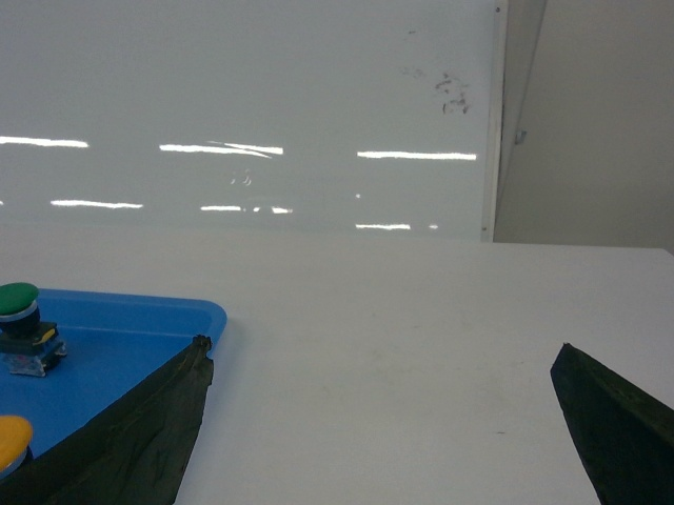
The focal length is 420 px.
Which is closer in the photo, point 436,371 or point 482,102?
point 436,371

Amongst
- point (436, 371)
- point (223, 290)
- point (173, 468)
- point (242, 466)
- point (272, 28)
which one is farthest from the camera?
point (272, 28)

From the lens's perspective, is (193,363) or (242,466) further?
(242,466)

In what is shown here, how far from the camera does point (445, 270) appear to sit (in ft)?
1.819

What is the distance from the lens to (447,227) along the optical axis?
0.643m

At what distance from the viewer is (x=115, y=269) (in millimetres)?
526

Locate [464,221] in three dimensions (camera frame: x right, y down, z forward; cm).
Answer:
(18.6, -6.1, 64.2)

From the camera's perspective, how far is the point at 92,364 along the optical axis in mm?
376

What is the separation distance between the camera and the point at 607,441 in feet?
0.269

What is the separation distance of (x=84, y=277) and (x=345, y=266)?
0.318 metres

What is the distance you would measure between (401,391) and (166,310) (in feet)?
0.773

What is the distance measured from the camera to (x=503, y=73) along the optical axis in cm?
61.3

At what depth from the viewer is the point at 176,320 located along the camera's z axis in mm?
412

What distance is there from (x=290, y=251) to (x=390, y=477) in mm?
342

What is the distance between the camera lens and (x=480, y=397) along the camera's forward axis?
373mm

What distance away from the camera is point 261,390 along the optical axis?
1.202 ft

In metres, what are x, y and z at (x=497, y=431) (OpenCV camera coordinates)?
(0.126, 0.139, 0.343)

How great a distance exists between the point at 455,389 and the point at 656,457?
1.063 feet

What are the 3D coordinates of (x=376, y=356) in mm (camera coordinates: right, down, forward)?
(33, 92, 411)

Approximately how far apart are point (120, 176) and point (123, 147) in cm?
4.2

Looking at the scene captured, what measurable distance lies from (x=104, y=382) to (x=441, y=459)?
284 millimetres

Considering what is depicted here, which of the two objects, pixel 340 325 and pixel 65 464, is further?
pixel 340 325

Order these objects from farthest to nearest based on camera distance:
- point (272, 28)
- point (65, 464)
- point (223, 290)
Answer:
1. point (272, 28)
2. point (223, 290)
3. point (65, 464)
